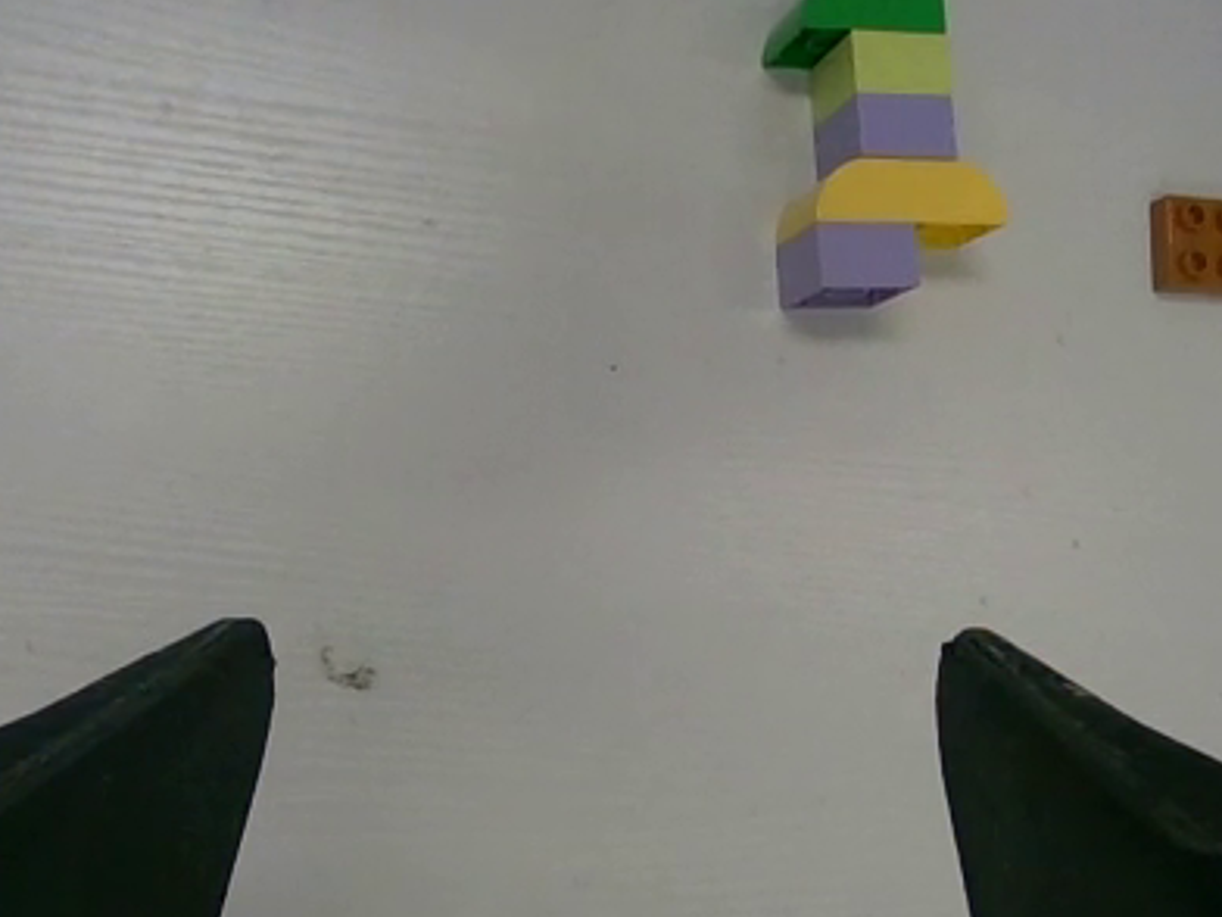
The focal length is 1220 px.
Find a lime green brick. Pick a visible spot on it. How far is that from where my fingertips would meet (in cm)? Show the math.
Where the fingertips would meet: at (594, 650), depth ~ 14.9 cm
Lime green brick: at (877, 57), depth ~ 35.2 cm
Ahead = object depth - fingertip depth = 35.2 - 14.9 = 20.3 cm
Right of the fingertips ~ 7.5 cm
Down from the fingertips ~ -14.8 cm
Straight-line distance = sqrt(ahead**2 + right**2 + down**2) = sqrt(20.3**2 + 7.5**2 + (-14.8)**2) = 26.2 cm
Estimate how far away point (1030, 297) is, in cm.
39.8
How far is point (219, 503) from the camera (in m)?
0.326
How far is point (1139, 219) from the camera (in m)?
0.411
